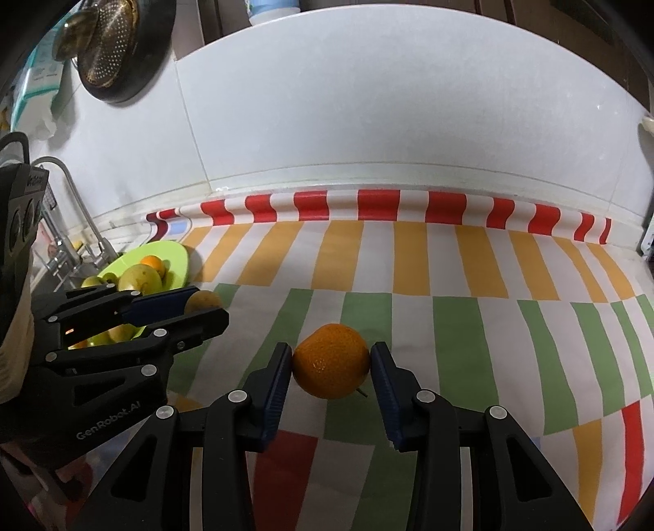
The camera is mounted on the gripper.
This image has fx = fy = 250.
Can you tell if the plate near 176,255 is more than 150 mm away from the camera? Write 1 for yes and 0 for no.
1
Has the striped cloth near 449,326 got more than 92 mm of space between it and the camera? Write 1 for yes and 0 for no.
1
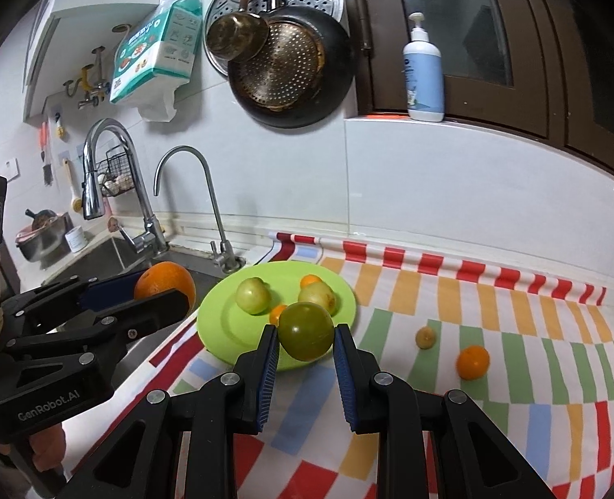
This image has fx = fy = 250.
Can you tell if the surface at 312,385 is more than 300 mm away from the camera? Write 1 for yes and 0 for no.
0
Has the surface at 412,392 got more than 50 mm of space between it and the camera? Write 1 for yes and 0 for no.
1
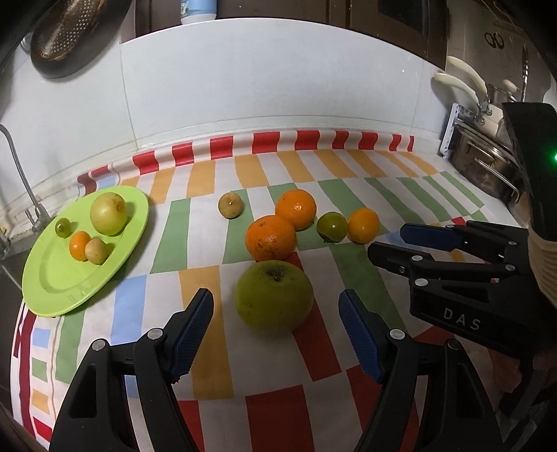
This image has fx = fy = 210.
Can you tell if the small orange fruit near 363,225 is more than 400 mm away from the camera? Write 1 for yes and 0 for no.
0
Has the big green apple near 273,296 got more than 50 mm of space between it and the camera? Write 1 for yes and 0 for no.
1
